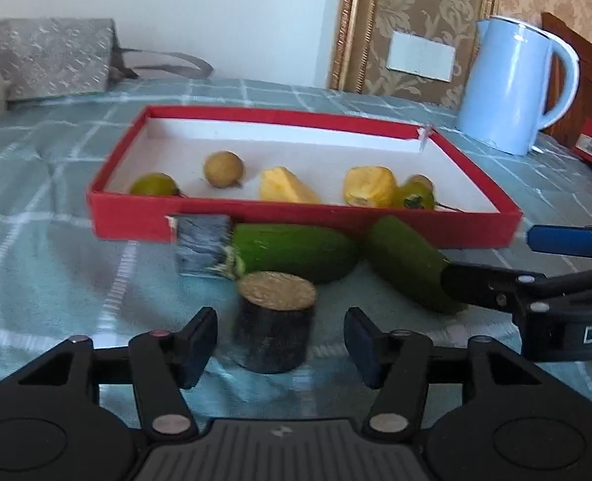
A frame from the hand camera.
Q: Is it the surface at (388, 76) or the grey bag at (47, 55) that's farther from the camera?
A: the surface at (388, 76)
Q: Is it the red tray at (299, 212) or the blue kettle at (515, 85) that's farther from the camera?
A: the blue kettle
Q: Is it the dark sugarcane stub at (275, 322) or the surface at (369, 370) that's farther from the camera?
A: the dark sugarcane stub at (275, 322)
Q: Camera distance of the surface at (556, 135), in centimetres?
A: 82.5 centimetres
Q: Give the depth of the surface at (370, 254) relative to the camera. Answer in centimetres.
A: 21.8 centimetres
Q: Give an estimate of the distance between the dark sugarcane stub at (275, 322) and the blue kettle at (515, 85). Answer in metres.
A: 0.600 metres
